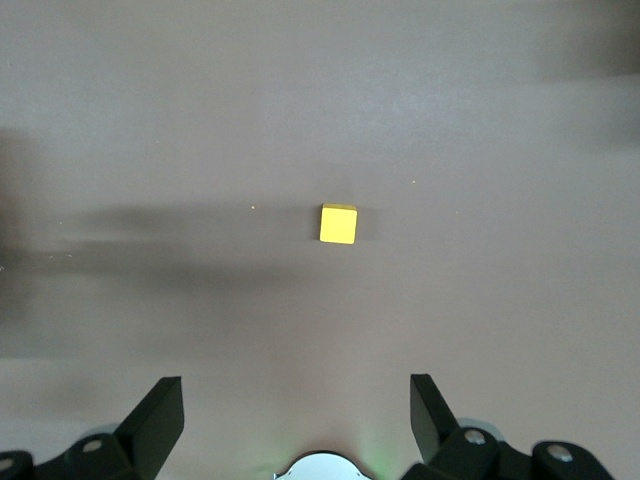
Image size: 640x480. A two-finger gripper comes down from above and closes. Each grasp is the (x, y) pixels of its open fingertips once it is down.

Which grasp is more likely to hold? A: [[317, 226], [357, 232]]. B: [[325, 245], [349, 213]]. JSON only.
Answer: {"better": "A", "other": "finger_hits_object"}

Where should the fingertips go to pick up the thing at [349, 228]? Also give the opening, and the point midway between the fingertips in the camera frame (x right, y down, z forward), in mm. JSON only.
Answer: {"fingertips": [[315, 219], [361, 223]], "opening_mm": 70, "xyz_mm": [24, -30, 582]}

